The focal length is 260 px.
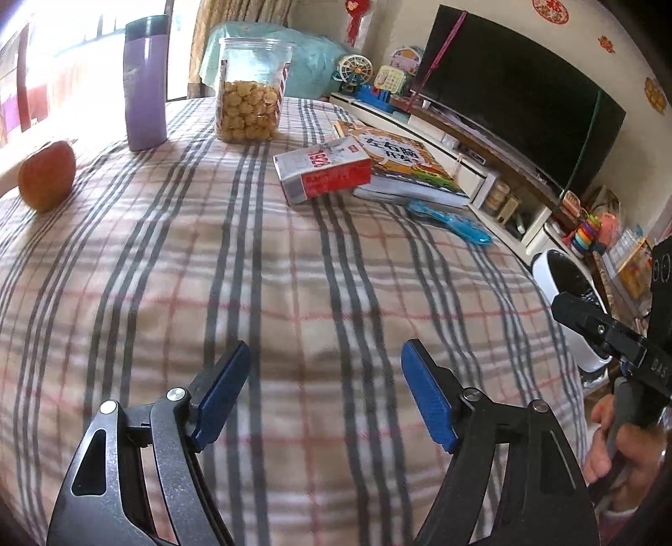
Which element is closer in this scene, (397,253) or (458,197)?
(397,253)

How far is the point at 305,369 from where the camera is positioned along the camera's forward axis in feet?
0.456

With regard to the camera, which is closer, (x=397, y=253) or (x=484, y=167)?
(x=397, y=253)

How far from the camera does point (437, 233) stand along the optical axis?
0.789ft

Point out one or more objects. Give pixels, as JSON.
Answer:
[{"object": "purple tumbler", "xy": [144, 82]}, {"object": "orange fruit", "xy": [47, 175]}, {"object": "TV", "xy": [517, 87]}]

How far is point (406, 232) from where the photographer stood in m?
0.228

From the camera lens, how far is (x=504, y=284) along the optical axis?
21.7cm

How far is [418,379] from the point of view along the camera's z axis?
0.297 ft

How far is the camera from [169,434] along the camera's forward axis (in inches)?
2.04

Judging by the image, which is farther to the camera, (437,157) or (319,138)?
(437,157)

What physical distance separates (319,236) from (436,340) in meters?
0.121

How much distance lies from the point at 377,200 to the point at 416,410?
8.14 inches

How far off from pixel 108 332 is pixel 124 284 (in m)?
0.035

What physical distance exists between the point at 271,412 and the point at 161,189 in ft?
0.759

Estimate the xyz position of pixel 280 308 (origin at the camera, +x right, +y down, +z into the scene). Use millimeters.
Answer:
(-26, 20, 158)

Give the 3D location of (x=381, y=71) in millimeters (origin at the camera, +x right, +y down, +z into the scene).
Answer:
(392, -1366, 1299)

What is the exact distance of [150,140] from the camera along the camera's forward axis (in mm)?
261

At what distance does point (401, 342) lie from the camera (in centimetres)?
16.2
